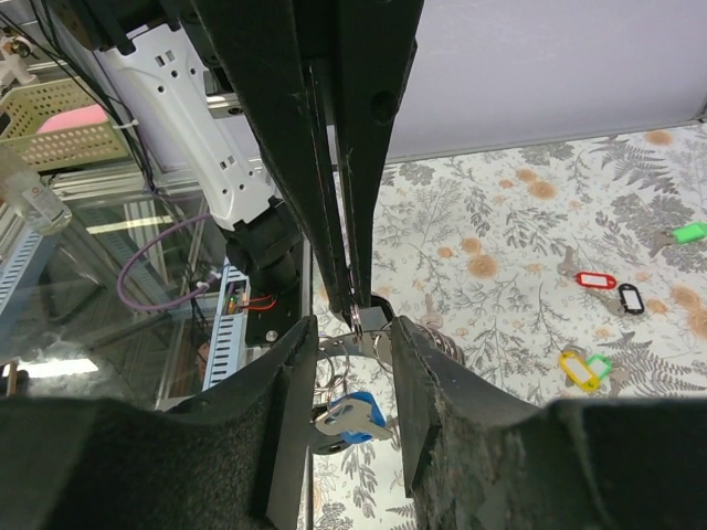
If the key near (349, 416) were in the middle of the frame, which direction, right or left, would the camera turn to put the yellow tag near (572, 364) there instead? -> right
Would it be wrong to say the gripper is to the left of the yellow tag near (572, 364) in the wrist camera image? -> no
